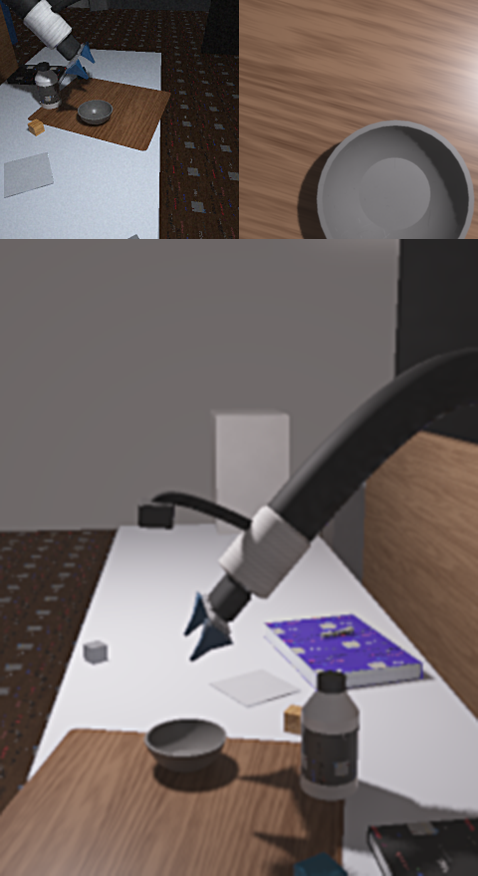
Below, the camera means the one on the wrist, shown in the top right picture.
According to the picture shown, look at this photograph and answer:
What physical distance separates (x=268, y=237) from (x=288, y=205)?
0.02m

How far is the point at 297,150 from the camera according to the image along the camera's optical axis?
0.857 feet

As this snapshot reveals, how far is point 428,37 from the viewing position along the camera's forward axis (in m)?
0.26

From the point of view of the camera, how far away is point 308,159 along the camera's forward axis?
0.26 metres

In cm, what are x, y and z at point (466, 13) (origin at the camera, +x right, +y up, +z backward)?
(7.2, 7.1, -26.1)

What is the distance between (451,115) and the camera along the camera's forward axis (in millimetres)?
256

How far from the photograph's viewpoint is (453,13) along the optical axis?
0.26m

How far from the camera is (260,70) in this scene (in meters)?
0.27

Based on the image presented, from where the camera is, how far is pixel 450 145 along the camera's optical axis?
0.22m

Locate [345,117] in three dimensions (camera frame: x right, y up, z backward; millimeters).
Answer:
(-8, 1, -261)

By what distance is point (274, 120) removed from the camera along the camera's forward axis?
26.4cm

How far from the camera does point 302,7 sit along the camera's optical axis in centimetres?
26.9

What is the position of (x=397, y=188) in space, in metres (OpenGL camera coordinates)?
(0.024, -0.043, -0.251)
